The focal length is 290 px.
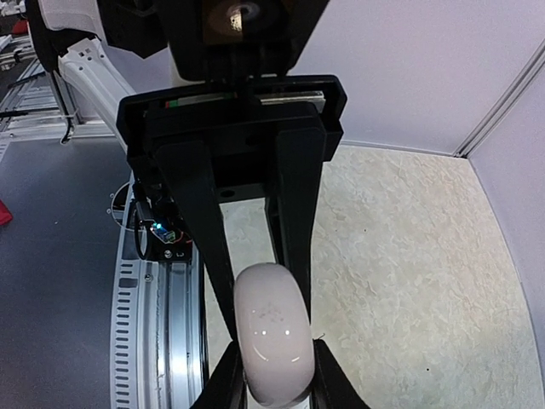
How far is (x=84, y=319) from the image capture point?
33.3 centimetres

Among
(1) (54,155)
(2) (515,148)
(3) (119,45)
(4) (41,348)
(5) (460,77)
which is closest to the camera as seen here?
(3) (119,45)

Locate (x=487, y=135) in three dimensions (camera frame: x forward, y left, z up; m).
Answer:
(0.641, -0.594, 0.189)

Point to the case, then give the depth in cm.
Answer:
(272, 341), 7.1 cm

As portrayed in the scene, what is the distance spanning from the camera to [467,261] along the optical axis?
0.51m

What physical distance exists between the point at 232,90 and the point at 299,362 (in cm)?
10.1

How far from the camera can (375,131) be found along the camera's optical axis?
0.65 m

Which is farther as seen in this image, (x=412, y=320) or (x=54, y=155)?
(x=54, y=155)

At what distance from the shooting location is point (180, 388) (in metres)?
0.32

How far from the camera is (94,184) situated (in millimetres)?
447

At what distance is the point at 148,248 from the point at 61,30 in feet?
1.09

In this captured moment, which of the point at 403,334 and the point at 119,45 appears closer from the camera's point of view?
the point at 119,45

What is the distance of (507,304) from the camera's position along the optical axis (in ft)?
1.54

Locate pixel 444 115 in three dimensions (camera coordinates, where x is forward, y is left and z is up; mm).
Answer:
(615, -426, 218)

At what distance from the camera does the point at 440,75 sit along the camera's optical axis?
0.51 meters

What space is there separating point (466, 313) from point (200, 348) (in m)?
0.48

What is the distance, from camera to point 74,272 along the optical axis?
0.36m

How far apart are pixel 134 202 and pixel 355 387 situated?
452 millimetres
